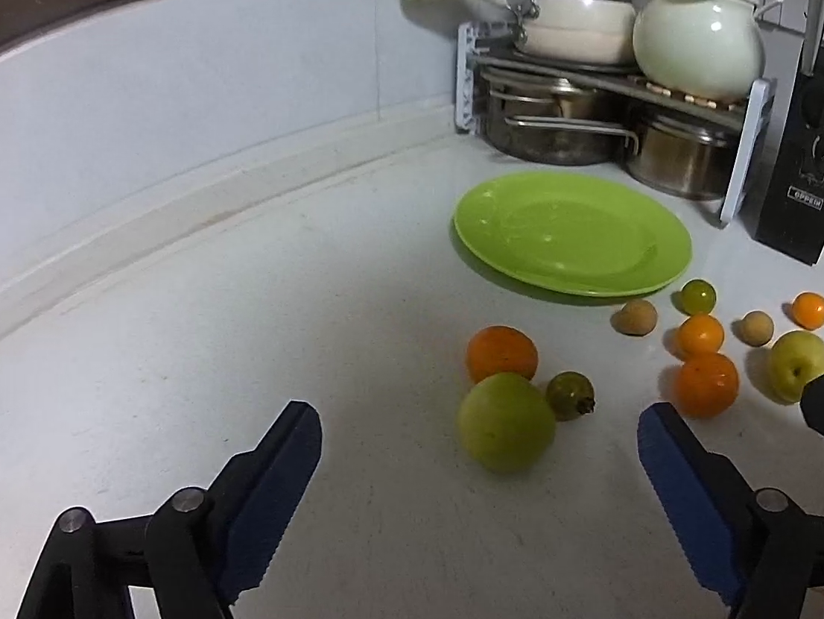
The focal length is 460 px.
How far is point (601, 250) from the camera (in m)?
0.41
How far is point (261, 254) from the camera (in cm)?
38.9
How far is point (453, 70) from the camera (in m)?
0.62
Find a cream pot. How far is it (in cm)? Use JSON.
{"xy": [697, 41], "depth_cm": 37.9}
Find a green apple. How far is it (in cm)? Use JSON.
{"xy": [801, 357], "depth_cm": 24.7}
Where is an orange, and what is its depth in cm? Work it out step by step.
Position in the image: (498, 347)
Edge pixels: (467, 355), (536, 351)
Apparent size = √((536 − 467)² + (355 − 351)²) = 69 px
True size ≈ 4.1 cm
Depth = focal length × true size / apparent size = 460 × 4.1 / 69 = 27.3 cm
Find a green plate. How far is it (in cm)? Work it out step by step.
Position in the image: (568, 233)
Edge pixels: (457, 205), (688, 262)
Apparent size = √((688 − 457)² + (262 − 205)²) = 238 px
True size ≈ 21.8 cm
Depth = focal length × true size / apparent size = 460 × 21.8 / 238 = 42.1 cm
